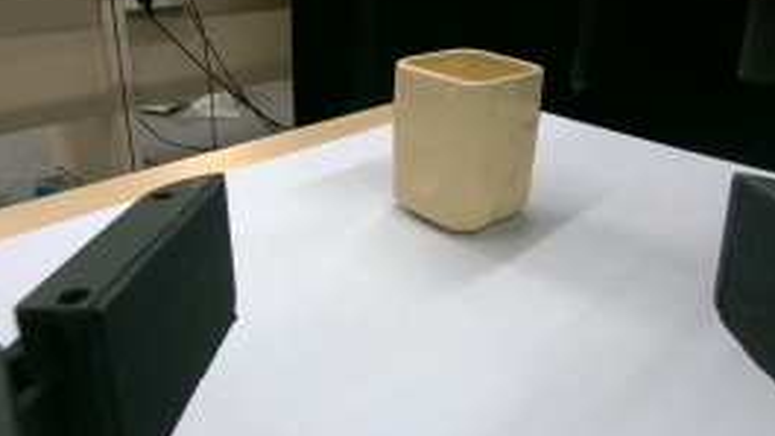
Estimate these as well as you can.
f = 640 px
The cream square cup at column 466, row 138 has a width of 9.7 cm.
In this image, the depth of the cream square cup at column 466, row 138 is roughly 40.7 cm.
